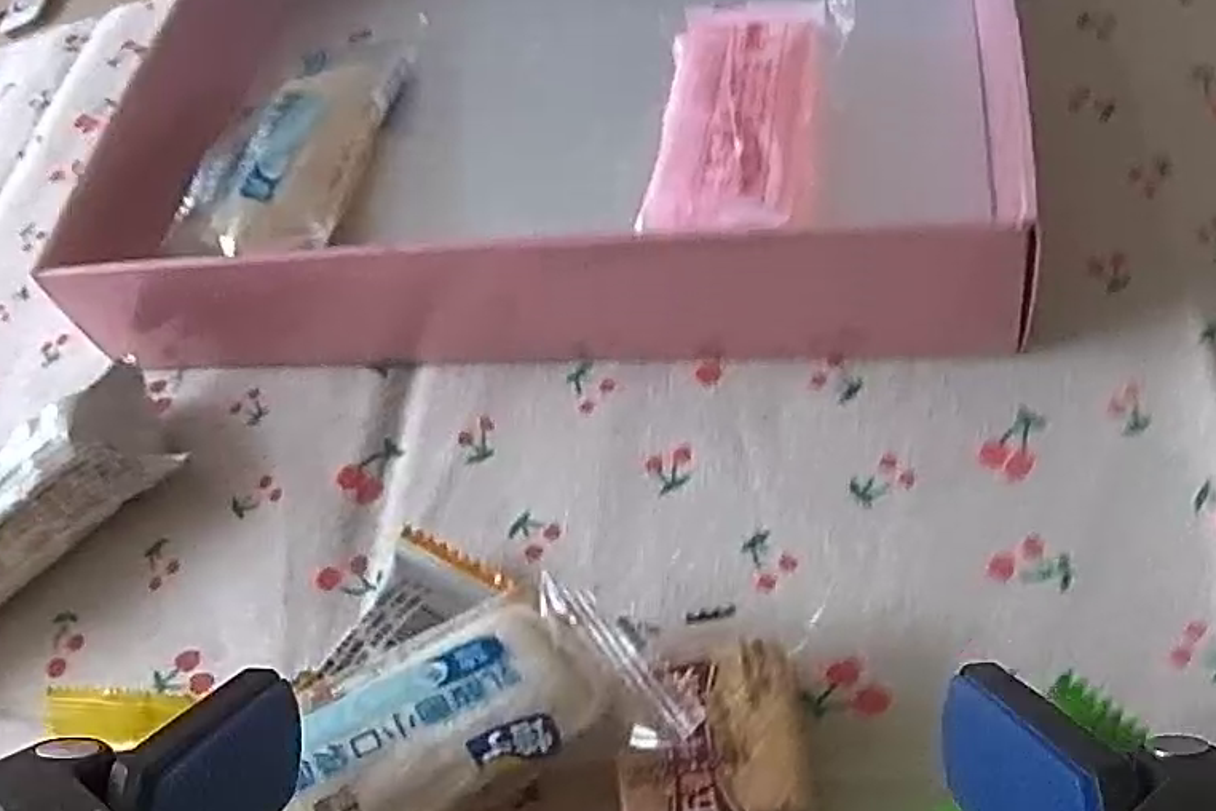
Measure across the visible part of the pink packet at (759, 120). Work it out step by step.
Physical span ≈ 3.8 cm
Edge pixels: (667, 105), (816, 130)
Span in pixels = √((816 - 667)² + (130 - 105)²) = 151 px
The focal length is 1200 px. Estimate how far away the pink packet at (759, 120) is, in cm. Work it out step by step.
Distance from the camera = focal length × physical span / span in pixels = 1200 × 3.8 / 151 = 30.2 cm
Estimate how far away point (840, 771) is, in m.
0.218
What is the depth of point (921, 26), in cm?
32.8
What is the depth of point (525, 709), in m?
0.204
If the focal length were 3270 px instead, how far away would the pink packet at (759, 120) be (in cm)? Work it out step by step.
Distance from the camera = focal length × physical span / span in pixels = 3270 × 3.8 / 151 = 82.3 cm
